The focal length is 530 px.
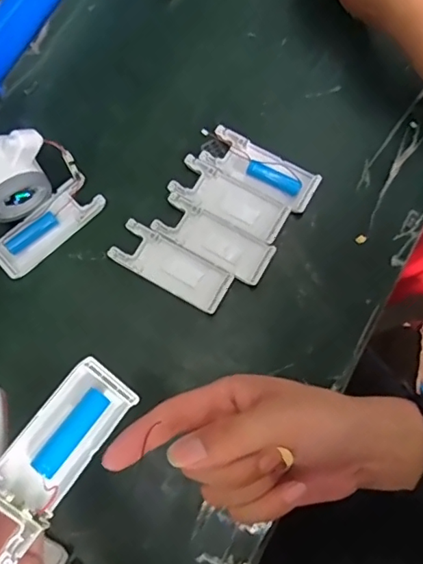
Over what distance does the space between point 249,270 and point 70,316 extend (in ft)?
0.53

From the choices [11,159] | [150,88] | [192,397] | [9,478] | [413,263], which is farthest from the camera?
[413,263]

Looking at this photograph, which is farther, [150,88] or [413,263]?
[413,263]

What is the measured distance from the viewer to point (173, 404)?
307mm

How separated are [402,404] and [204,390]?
5.11 inches

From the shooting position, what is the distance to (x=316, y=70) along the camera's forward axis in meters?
0.51

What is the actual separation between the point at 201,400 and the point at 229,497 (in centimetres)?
5.6

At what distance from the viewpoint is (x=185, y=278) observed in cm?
45.9

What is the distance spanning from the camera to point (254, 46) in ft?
1.68

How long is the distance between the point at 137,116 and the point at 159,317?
0.20 meters

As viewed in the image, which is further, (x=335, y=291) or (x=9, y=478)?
(x=335, y=291)

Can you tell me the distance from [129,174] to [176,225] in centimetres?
6.5

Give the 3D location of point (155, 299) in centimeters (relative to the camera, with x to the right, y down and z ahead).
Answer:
(-4.9, 1.5, 45.9)

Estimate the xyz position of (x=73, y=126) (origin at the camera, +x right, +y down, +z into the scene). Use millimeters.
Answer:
(-129, -145, 492)

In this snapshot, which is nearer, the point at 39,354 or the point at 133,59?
the point at 39,354

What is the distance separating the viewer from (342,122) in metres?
0.50

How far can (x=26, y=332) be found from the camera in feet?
1.50

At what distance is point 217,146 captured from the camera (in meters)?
0.48

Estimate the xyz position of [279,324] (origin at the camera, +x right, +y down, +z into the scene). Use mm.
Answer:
(58, 36, 455)

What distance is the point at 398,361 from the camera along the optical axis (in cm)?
116.7

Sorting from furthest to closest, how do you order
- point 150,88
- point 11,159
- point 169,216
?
point 150,88, point 169,216, point 11,159

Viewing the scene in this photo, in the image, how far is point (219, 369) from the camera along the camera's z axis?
0.45m

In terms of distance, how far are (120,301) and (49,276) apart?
0.07 meters
